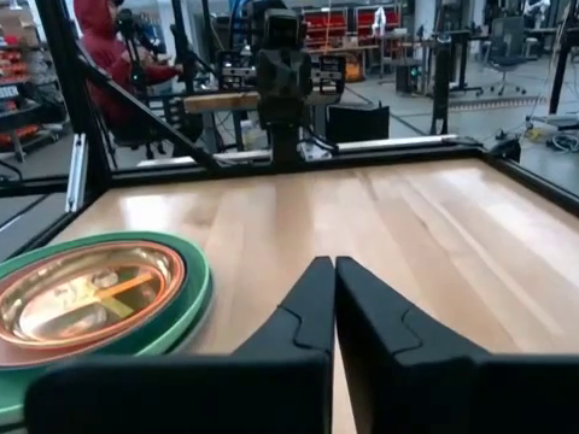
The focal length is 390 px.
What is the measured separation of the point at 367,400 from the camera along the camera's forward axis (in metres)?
0.08

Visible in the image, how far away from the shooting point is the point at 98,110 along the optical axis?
719mm

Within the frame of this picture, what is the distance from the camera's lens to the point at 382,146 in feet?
2.57

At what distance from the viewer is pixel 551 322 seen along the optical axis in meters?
0.32

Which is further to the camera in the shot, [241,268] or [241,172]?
[241,172]

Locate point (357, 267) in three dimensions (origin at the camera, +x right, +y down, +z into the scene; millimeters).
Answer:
(17, 12, 97)

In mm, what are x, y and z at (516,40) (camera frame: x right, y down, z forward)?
(2881, -2238, 4860)

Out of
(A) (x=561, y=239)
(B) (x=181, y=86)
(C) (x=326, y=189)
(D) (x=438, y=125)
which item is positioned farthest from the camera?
(D) (x=438, y=125)

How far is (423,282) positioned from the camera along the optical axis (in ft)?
1.27

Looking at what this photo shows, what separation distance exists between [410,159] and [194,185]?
15.94 inches

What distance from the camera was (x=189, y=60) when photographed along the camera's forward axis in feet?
6.79

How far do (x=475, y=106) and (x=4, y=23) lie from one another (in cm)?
516.9

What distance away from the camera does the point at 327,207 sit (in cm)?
57.7

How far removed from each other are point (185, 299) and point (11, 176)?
0.68 m

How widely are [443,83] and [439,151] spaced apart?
3200mm

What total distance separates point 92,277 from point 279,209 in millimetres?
277

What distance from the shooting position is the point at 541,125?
3583 mm

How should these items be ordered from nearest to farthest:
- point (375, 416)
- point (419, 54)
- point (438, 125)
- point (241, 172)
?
1. point (375, 416)
2. point (241, 172)
3. point (438, 125)
4. point (419, 54)

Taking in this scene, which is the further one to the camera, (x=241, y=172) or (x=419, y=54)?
(x=419, y=54)

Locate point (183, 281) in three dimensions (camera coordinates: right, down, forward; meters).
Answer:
(-0.095, 0.058, 0.355)

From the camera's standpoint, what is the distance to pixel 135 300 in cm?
35.7

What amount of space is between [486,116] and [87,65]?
4414 millimetres

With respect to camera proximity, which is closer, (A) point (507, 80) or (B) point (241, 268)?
(B) point (241, 268)
